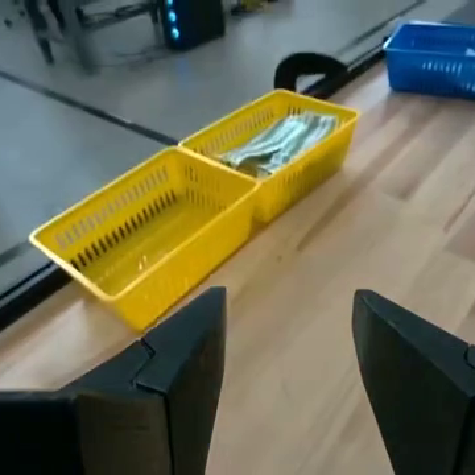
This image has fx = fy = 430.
Which way is the yellow bins near (186, 218), left or right of the gripper jaws? Use a full sentence.

From the hand's current position, the yellow bins near (186, 218) is to the left.

Along the line the hand is pointing, how far ahead of the fingertips does the yellow bins near (186, 218) lie? Use a full sentence.

Along where the gripper points, the separation between its tips and the yellow bins near (186, 218) is 11.8 in.

